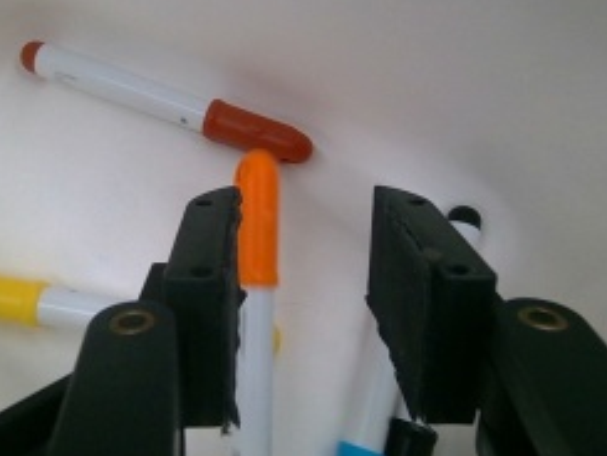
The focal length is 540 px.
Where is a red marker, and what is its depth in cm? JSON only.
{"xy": [231, 125], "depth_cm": 22.6}
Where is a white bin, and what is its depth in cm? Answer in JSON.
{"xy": [516, 50], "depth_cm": 15.8}
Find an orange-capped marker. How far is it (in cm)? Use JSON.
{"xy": [256, 179], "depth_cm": 21.7}
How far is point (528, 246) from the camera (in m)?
0.21
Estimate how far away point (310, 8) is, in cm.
18.1
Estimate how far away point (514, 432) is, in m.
0.07
